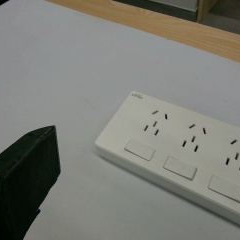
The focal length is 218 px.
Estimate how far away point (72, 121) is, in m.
0.283
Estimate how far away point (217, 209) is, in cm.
19.5
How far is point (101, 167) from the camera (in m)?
0.242
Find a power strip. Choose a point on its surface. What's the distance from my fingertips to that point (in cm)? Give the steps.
Where the fingertips would meet: at (152, 132), depth ≈ 11.2 cm
Power strip: at (184, 154), depth ≈ 21.5 cm
Forward = object depth - fingertip depth = 21.5 - 11.2 = 10.3 cm
Right of the fingertips ≈ 4.0 cm
Down from the fingertips ≈ 2.8 cm
Total distance = √(forward² + right² + down²) = √(10.3² + 4.0² + 2.8²) = 11.4 cm
